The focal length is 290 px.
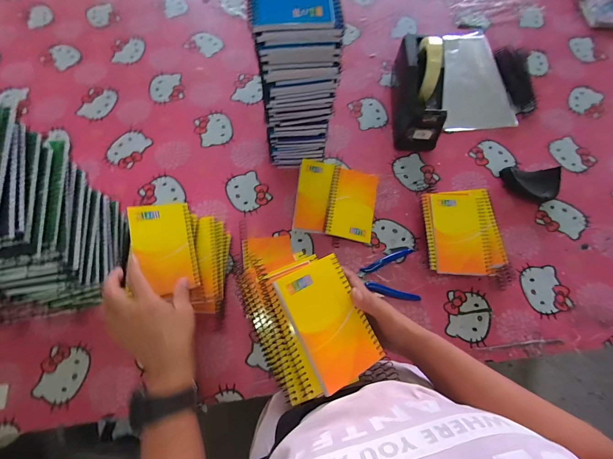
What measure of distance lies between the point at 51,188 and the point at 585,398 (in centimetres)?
178.6

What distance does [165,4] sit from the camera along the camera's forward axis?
0.70 metres

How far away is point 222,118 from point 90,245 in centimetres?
34.9

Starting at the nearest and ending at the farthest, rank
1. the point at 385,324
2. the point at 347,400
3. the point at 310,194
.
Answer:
the point at 347,400, the point at 385,324, the point at 310,194

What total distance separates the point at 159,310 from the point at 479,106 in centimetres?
70.5

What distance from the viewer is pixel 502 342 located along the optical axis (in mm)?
455

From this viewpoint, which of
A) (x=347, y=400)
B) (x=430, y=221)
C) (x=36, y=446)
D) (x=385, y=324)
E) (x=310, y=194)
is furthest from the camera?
(x=36, y=446)

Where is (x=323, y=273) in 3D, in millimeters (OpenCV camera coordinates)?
(20, 52, 334)

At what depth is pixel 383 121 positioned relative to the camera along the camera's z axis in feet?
1.93

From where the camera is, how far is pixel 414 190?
53.4 cm

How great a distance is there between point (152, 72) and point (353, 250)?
0.58 m

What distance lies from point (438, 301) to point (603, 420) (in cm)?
130.8

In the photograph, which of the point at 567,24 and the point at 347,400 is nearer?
the point at 347,400

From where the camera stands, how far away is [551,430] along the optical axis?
288mm

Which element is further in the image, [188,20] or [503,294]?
[188,20]

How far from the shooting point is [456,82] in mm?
624

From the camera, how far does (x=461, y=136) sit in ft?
1.94

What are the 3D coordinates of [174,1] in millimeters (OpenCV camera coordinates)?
(-323, -559, 700)

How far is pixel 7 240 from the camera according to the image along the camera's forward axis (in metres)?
0.26

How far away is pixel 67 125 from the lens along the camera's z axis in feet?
1.91

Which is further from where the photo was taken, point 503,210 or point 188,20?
point 188,20

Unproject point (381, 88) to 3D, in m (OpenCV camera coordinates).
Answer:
(0.161, -0.302, 0.613)

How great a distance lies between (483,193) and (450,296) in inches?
7.34
